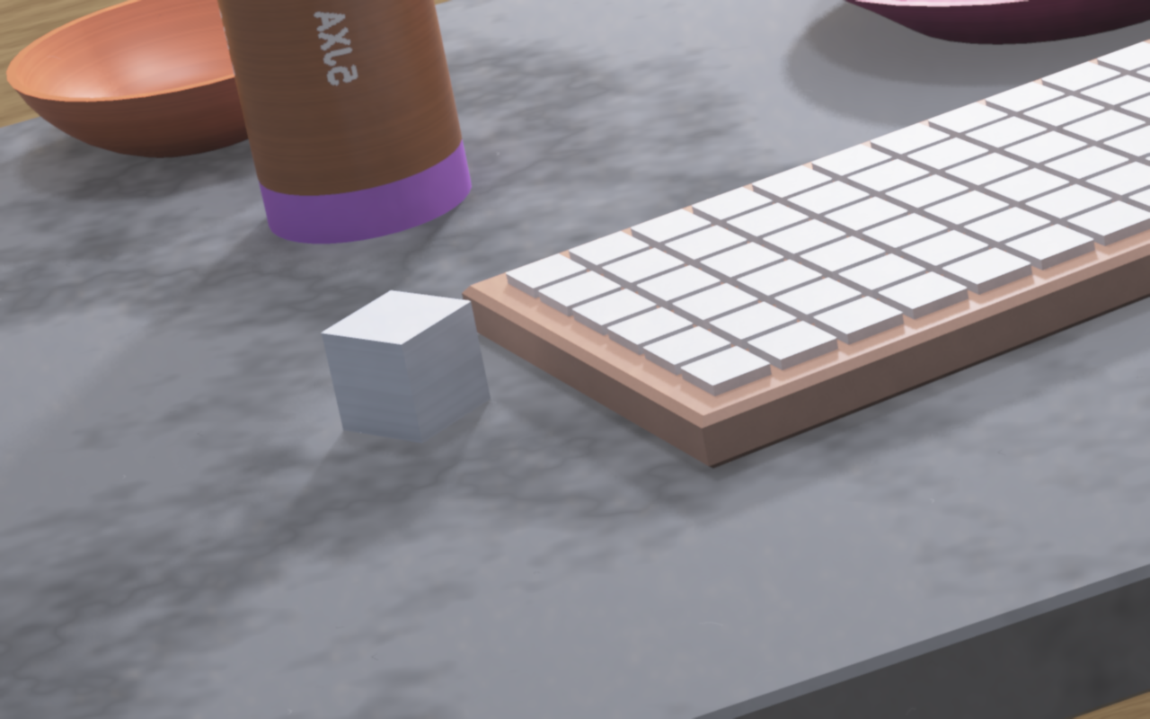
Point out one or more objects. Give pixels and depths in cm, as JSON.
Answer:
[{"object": "bowl", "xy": [137, 65], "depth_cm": 126.0}]

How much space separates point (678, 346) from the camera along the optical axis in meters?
0.94

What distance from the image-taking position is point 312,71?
108.7cm

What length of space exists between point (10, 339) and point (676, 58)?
0.24 m

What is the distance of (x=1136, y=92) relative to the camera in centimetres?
105.3

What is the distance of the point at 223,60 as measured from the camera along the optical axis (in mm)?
1261

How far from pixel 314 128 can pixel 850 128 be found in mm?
156

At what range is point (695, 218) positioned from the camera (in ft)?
3.36

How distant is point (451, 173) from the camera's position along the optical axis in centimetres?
111.6

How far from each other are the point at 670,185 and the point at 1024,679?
309 millimetres

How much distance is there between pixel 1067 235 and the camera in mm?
966

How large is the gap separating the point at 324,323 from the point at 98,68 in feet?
0.77

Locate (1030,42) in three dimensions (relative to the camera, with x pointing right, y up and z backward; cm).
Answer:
(13.7, 9.5, -115.8)

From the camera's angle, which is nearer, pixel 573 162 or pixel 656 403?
pixel 656 403

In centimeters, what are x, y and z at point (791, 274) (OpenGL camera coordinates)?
(5.5, 2.2, -97.5)

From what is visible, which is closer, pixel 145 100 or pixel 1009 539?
pixel 1009 539

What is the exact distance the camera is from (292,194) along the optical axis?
1.11m

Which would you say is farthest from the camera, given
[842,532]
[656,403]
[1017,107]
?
[1017,107]
